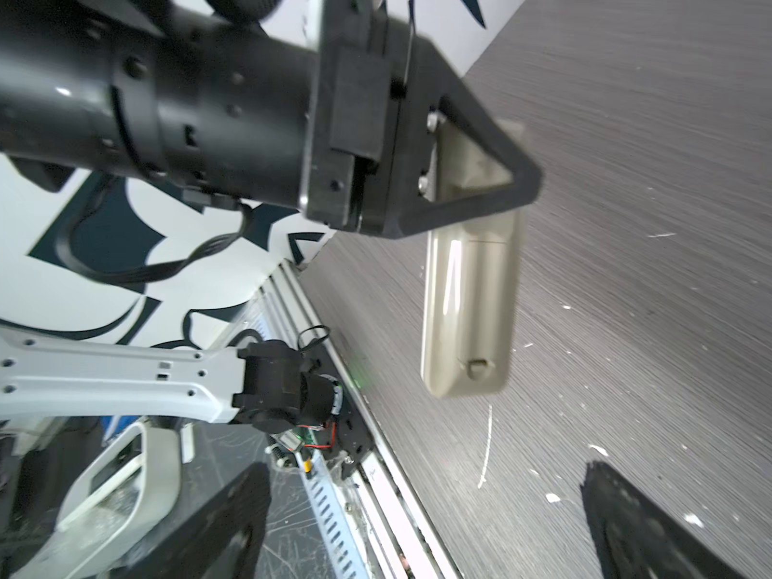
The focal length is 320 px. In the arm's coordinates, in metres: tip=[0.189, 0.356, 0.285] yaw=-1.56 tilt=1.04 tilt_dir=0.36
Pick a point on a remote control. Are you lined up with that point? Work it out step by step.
Remote control: pixel (467, 310)
Spot straight below the gripper: (571, 473)
Gap right in the image ≈ -0.001 m
Gap up in the image ≈ 0.066 m
Image right, in the arm's axes = (cos(yaw), sin(yaw)) = (cos(-1.56), sin(-1.56)) = (0.011, -1.000)
Image up, in the arm's axes = (-sin(yaw), cos(yaw)) = (1.000, 0.011)
Move = gap right × image right + gap up × image up = -0.001 × (0.011, -1.000) + 0.066 × (1.000, 0.011) = (0.066, 0.002) m
New position = tip + move = (0.189, 0.356) + (0.066, 0.002) = (0.255, 0.358) m
Distance to move = √(0.066² + 0.002²) = 0.066 m
Lined up (within 0.02 m)? 0.066 ≥ 0.02, so no
